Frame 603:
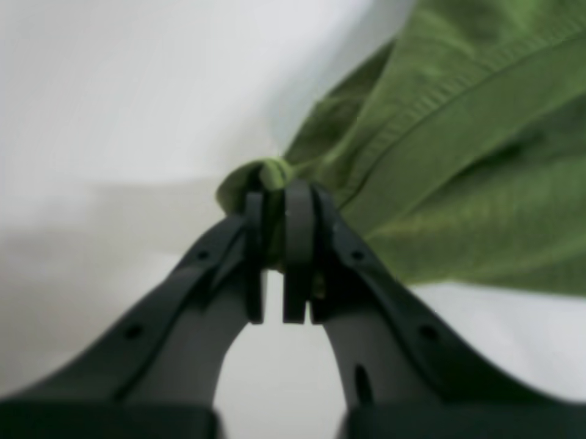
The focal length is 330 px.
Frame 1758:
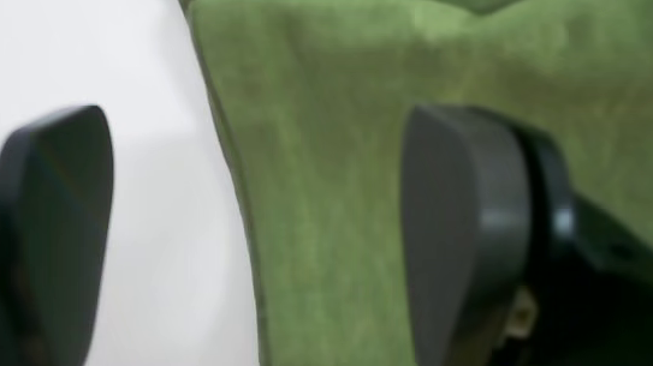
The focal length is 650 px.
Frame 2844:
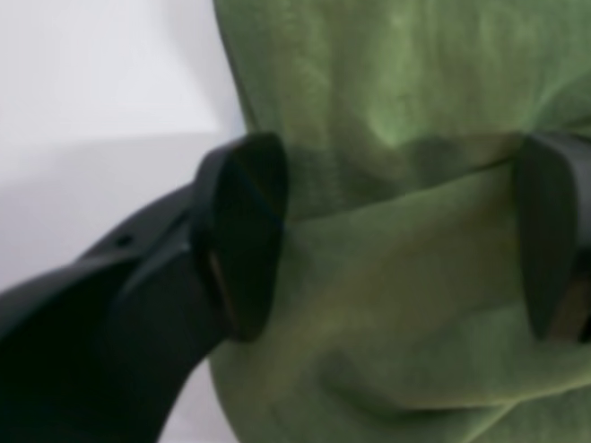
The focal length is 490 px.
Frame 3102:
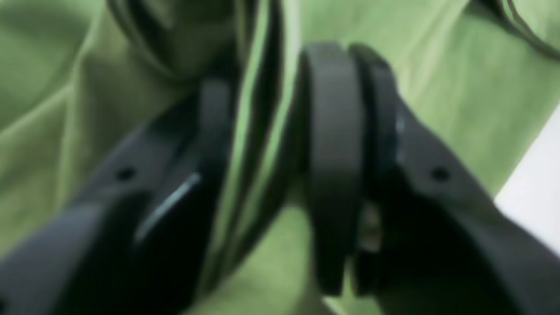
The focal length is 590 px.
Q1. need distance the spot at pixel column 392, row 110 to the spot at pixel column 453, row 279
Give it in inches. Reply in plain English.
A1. That's roughly 1.2 in.

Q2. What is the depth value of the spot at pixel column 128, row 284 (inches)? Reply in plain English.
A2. I'd estimate 3.1 in.

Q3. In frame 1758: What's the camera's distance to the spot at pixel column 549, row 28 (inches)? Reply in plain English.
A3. The camera is 6.1 in from the spot at pixel column 549, row 28.

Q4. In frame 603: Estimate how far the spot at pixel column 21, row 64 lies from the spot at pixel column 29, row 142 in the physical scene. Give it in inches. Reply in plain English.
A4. I'd say 2.1 in.

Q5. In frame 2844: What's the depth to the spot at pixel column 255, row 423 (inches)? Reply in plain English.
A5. Around 5.1 in.

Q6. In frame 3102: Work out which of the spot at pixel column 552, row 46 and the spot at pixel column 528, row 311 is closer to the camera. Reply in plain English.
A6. That's the spot at pixel column 528, row 311.

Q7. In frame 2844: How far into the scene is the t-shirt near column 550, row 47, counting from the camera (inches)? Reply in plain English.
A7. It's 3.6 in away.

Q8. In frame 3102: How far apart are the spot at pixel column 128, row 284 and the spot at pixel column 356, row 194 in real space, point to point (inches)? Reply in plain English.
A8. It comes to 1.4 in.

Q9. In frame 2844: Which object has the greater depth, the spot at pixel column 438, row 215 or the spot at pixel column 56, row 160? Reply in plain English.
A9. The spot at pixel column 56, row 160, by depth.

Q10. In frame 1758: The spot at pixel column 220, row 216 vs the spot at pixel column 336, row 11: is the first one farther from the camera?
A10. yes

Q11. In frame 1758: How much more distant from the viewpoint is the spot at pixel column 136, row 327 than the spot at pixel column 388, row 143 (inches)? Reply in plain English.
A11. It's 2.1 in deeper.

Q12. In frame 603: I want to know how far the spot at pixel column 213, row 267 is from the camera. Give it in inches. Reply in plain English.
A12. I'd say 3.2 in.

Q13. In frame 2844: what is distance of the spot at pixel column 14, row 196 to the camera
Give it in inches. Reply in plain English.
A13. Estimated at 6.5 in.

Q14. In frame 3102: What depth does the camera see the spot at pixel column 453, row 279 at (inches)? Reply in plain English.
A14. I'd estimate 3.0 in.

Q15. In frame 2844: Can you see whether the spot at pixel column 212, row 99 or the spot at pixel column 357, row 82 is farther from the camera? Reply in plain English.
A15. The spot at pixel column 212, row 99 lies farther out.

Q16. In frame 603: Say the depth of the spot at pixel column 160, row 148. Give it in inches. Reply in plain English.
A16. Depth: 7.7 in.

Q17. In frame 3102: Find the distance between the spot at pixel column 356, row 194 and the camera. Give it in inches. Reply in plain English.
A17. Roughly 3.6 in from the viewpoint.

